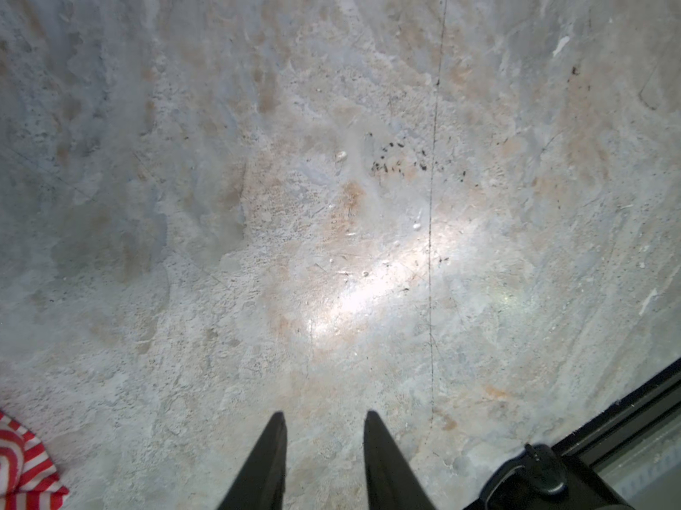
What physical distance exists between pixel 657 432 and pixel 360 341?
0.340 meters

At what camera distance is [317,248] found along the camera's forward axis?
0.157 meters

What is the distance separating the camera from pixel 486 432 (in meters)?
0.237

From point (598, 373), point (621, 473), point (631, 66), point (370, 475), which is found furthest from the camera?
point (621, 473)

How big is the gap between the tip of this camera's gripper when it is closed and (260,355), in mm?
83

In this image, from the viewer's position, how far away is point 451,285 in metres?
0.189

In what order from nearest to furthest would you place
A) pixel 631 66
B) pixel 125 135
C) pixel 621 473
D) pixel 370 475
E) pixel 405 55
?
pixel 370 475 → pixel 125 135 → pixel 405 55 → pixel 631 66 → pixel 621 473

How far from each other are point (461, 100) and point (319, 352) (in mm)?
155

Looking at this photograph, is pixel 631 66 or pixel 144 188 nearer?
pixel 144 188

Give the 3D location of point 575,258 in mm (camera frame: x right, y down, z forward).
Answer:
(164, 3, 211)

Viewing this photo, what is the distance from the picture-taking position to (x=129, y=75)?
0.380ft

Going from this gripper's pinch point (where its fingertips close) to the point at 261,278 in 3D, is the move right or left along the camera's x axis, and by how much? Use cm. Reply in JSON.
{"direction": "left", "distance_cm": 3.7}

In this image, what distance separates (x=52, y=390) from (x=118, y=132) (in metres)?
0.128

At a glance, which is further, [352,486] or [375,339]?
[352,486]

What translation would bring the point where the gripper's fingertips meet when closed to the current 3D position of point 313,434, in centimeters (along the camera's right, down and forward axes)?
(-1.2, 6.0, 9.8)

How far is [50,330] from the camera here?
131mm

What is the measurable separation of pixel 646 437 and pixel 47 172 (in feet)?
1.645

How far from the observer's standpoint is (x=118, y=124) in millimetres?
119

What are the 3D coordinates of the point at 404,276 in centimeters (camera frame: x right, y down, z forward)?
(3.9, 1.2, 17.7)

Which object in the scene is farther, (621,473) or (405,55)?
(621,473)

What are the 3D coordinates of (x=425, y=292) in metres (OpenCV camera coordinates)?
(0.053, 0.022, 0.185)

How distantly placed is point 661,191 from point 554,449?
0.214 meters

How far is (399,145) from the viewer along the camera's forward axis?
15.5 cm

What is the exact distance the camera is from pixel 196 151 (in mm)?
130

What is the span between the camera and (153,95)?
120 mm

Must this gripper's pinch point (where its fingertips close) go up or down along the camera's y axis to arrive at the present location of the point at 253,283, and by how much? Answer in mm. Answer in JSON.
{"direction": "up", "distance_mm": 38}

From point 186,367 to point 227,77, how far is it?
0.140m
